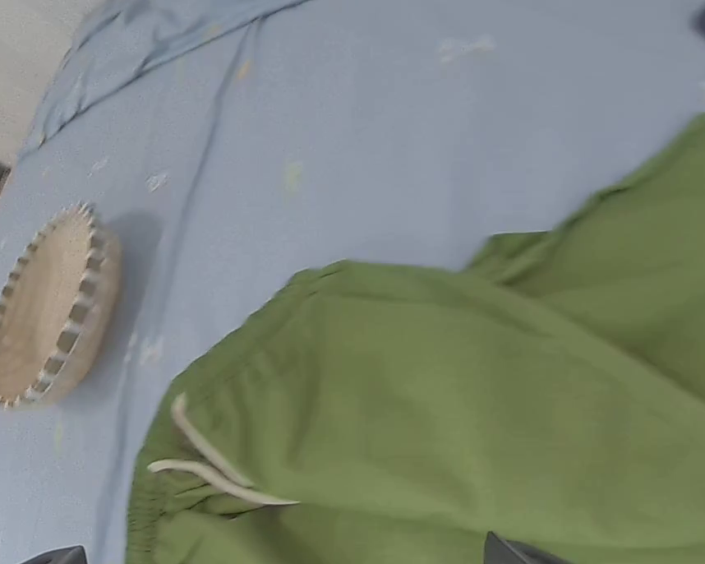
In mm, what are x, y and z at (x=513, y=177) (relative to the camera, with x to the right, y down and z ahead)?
(119, -78, 310)

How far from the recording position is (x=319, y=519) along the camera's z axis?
0.254m

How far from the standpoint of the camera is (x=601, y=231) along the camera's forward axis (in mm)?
254

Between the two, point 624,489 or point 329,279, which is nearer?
point 624,489

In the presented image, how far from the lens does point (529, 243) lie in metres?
0.263

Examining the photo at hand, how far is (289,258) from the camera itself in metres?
0.369

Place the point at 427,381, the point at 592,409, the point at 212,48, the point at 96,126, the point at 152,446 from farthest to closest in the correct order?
the point at 96,126 → the point at 212,48 → the point at 152,446 → the point at 427,381 → the point at 592,409

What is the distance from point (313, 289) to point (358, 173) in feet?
0.422

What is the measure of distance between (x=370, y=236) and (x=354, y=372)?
12.1 centimetres

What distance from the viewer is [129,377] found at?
0.395 meters

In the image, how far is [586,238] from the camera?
25.5 cm

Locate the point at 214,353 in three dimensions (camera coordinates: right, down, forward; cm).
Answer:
(-10.1, 5.1, 29.6)

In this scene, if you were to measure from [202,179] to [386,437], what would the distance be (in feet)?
1.244

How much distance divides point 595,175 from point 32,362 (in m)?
0.667

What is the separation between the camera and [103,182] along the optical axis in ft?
2.005

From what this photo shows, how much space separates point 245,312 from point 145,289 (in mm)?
157

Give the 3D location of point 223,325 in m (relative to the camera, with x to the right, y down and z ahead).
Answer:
(-0.117, 0.038, 0.371)

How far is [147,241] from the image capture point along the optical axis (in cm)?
47.9

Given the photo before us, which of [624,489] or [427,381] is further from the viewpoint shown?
[427,381]

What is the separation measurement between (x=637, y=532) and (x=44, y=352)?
2.132 ft

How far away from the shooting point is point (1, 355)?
459mm

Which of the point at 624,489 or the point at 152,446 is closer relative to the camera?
the point at 624,489

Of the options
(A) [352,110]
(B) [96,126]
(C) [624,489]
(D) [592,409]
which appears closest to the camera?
(C) [624,489]
